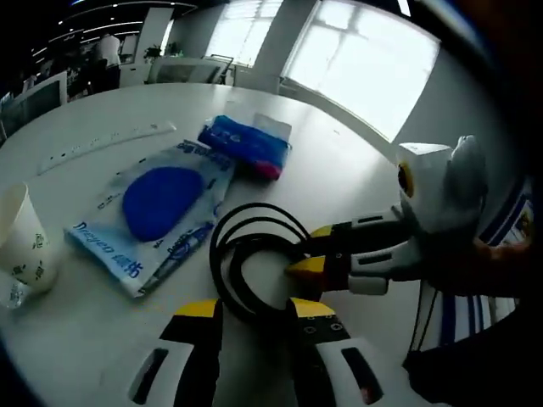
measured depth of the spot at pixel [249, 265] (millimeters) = 178
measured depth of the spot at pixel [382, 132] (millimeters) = 1552
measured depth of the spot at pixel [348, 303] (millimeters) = 181
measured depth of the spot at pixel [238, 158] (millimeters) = 247
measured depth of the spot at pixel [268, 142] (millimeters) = 257
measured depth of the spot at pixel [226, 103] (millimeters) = 508
